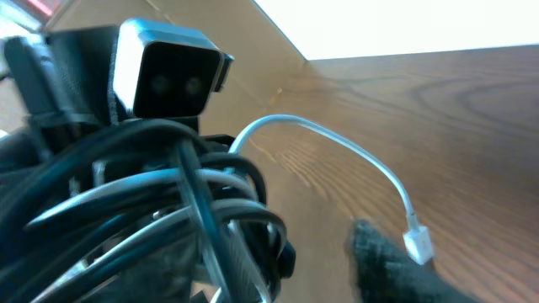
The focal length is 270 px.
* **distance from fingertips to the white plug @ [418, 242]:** 30.0 centimeters
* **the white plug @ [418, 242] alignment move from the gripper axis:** 17.9 centimeters to the right, 16.3 centimeters down
